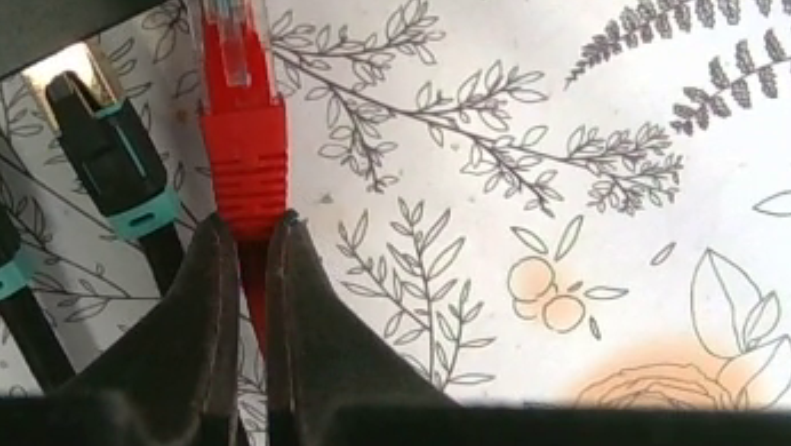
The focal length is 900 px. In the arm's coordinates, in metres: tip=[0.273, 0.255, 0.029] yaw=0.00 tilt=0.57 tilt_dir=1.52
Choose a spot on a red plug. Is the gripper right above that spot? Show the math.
Red plug: at (243, 117)
Where the gripper would land: (256, 207)
Gap right in the picture ≈ -0.002 m
Gap up in the picture ≈ 0.024 m
Picture right, in the arm's axes = (cos(yaw), sin(yaw)) = (cos(0.00), sin(0.00)) = (1.000, 0.000)
Picture up, in the arm's axes = (-sin(yaw), cos(yaw)) = (0.000, 1.000)
Move = gap right × picture right + gap up × picture up = -0.002 × (1.000, 0.000) + 0.024 × (0.000, 1.000) = (-0.002, 0.024) m
New position = tip + move = (0.273, 0.255) + (-0.002, 0.024) = (0.271, 0.279) m
Distance to move = √((-0.002)² + 0.024²) = 0.024 m
Lined up (within 0.02 m)? 0.024 ≥ 0.02, so no
